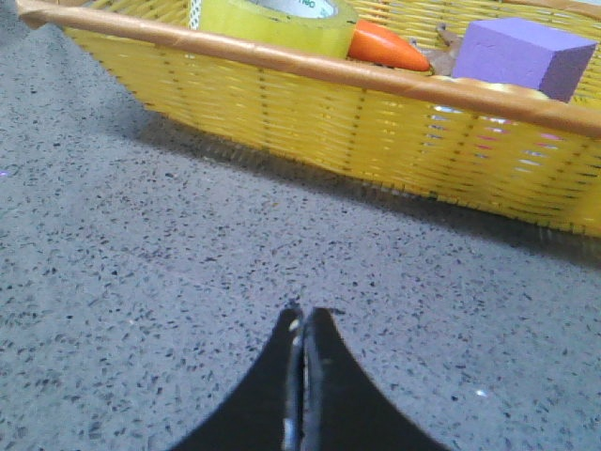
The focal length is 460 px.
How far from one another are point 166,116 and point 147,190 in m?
0.055

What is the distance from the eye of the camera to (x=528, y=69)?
29.1 cm

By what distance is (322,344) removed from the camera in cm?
9.3

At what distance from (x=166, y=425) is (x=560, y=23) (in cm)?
43.8

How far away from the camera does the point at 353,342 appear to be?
170 millimetres

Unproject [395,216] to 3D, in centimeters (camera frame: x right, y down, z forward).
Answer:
(4.7, 0.0, 23.5)

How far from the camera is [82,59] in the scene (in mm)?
322

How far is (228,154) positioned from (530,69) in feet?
0.640

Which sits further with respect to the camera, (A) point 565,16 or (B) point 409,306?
(A) point 565,16

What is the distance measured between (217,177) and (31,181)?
84 mm

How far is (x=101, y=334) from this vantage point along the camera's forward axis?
15.6 centimetres

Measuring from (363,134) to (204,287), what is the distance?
98mm

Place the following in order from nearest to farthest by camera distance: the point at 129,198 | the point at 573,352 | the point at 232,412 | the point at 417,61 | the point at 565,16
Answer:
the point at 232,412 < the point at 573,352 < the point at 129,198 < the point at 417,61 < the point at 565,16

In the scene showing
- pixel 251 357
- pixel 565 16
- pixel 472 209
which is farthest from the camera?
pixel 565 16

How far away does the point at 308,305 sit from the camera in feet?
0.592

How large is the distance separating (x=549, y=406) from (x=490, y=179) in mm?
96

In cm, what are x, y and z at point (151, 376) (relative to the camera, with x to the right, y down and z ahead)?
(-4.9, 5.1, 14.7)

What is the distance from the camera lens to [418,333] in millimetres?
178

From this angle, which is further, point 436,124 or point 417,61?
point 417,61

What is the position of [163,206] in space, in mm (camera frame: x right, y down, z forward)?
(-65, -4, 213)

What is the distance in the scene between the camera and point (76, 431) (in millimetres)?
131

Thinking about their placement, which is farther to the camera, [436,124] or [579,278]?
[579,278]

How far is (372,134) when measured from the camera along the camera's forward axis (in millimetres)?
208
